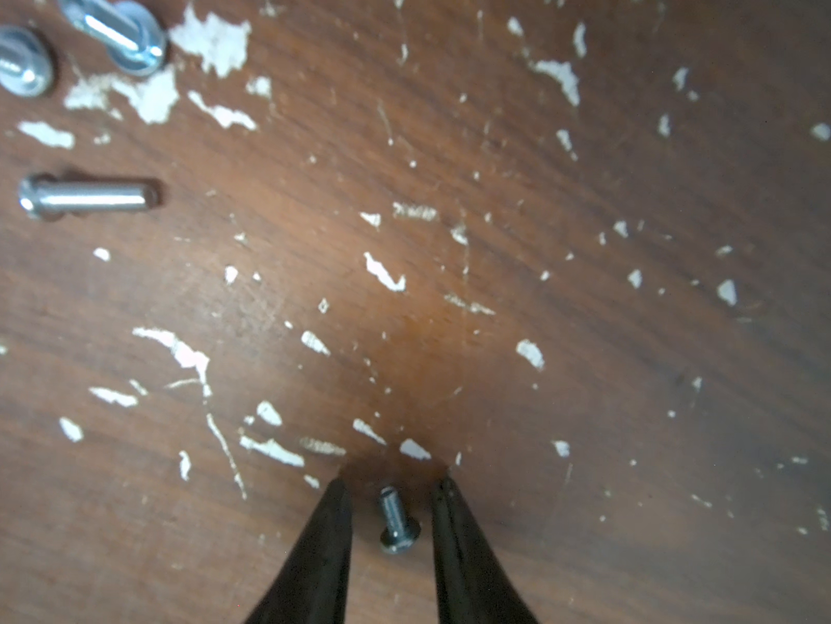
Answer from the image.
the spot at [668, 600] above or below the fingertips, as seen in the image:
below
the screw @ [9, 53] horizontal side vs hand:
left
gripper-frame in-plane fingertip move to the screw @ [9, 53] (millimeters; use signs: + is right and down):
[-74, -98]
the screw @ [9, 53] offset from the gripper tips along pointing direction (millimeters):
17
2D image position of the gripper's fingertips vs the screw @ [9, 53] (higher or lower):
lower
